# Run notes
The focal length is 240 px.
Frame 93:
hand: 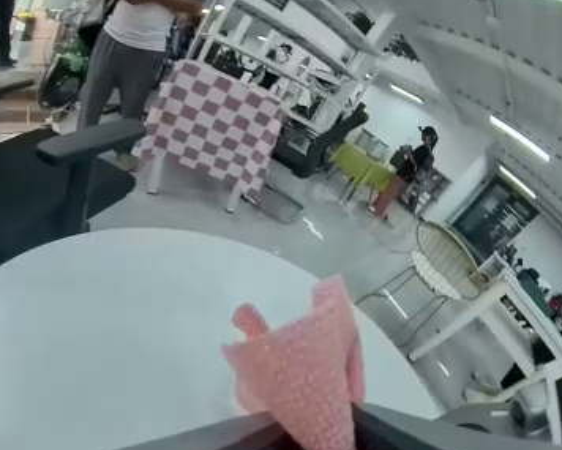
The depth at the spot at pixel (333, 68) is 3.01 metres.
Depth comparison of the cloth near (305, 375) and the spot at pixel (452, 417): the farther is the spot at pixel (452, 417).
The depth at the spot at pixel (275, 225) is 1.81 metres.
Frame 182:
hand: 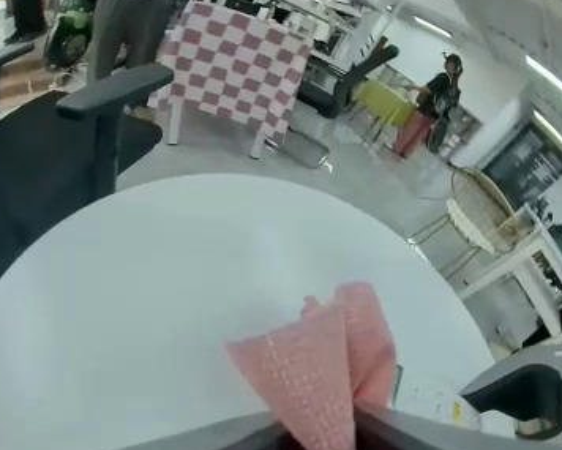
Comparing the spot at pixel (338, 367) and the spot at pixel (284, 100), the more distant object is the spot at pixel (284, 100).
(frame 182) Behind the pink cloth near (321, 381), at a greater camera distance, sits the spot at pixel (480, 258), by 1.90 metres.
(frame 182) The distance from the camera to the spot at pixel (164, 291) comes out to 0.15 metres.
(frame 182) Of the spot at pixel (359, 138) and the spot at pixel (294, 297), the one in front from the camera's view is the spot at pixel (294, 297).
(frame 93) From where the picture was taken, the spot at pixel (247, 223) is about 1.65 metres away.
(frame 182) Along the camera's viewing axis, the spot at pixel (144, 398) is 0.10 metres out.
